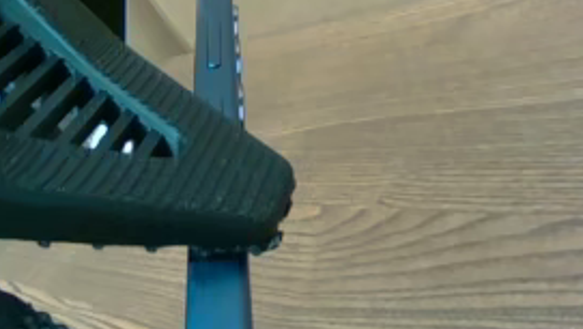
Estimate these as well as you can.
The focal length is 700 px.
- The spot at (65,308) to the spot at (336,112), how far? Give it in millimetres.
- ~296 mm
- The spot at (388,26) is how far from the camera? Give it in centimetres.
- ~65.0 cm
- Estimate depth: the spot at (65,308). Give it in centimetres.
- ~61.6 cm
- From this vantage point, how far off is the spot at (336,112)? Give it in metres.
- ~0.590 m
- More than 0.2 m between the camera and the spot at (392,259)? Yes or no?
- yes
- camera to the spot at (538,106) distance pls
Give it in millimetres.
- ~447 mm
